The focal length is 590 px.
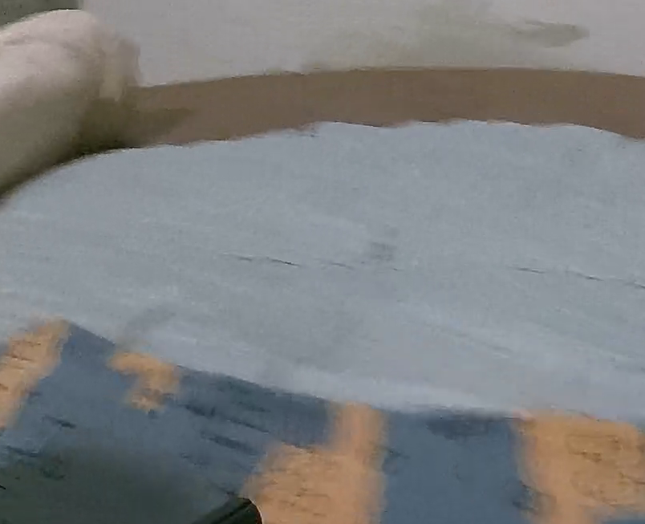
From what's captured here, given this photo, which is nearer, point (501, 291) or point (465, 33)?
point (501, 291)

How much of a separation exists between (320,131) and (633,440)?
535 millimetres

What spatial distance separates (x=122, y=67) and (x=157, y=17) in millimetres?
797

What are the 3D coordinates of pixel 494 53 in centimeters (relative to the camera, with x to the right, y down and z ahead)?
(37.3, -49.4, 130.3)

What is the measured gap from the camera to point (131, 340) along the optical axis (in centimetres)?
32.4

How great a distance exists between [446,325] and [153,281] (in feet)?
0.67

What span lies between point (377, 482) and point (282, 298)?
0.16 meters

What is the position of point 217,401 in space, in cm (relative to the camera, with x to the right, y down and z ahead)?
(-4.4, 5.5, 24.1)

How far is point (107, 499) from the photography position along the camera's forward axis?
19.8 cm

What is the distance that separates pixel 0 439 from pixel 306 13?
1424 mm

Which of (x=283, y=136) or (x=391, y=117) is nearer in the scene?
(x=283, y=136)

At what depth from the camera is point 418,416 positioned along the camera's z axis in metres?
0.21

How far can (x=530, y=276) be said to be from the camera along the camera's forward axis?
0.31 m

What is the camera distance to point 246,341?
30.0cm

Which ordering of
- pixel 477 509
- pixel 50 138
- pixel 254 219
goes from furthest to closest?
pixel 50 138, pixel 254 219, pixel 477 509

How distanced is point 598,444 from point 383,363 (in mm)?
107

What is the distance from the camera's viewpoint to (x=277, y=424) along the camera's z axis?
22.2 cm

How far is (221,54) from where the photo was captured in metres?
1.63

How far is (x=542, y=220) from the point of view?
36.1 centimetres

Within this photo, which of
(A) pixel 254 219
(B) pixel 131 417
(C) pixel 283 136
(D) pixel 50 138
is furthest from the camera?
(D) pixel 50 138

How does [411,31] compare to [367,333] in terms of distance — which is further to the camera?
[411,31]

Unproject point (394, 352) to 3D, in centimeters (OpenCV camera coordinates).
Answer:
(3.3, 4.1, 27.1)

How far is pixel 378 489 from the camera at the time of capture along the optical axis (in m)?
0.18
